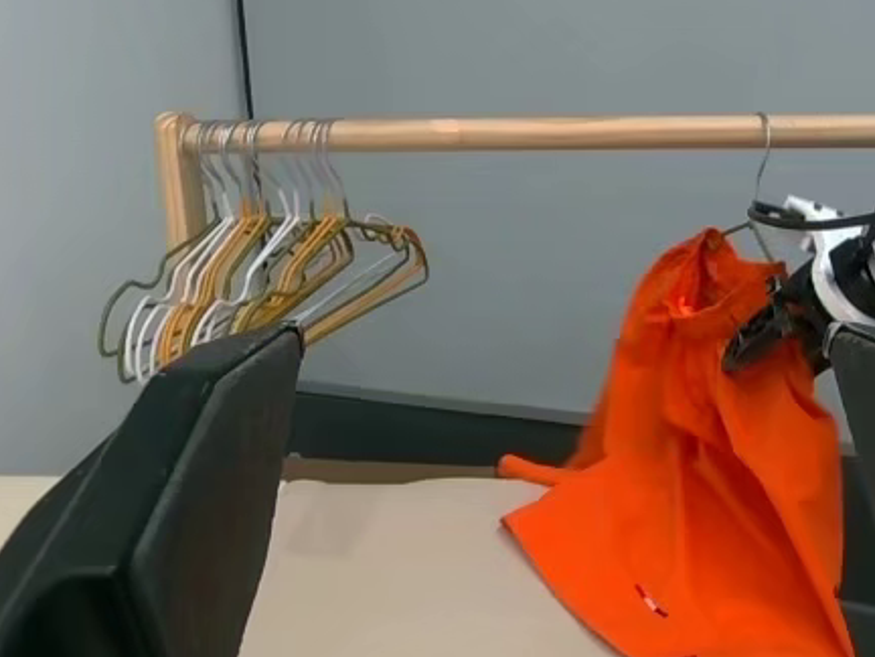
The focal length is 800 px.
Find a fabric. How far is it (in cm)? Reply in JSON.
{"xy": [685, 534], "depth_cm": 54.7}
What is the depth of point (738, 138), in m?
0.63
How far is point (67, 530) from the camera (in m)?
0.06
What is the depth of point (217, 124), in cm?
65.4
